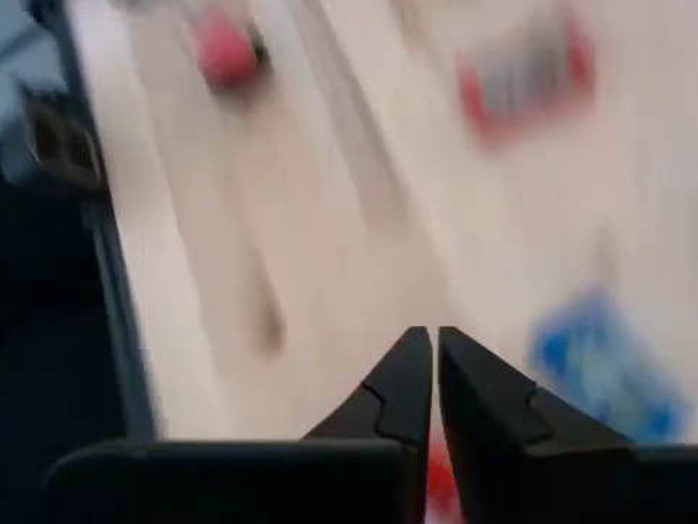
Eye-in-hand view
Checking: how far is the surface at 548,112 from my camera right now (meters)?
Approximately 0.243 meters
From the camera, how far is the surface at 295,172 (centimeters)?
Approximately 29.0 centimeters
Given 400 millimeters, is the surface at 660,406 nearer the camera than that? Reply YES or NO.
YES
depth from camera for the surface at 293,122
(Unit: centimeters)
Approximately 30.0 centimeters
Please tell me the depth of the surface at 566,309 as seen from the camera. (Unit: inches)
Approximately 8.5 inches
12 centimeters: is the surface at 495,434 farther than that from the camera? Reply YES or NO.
NO
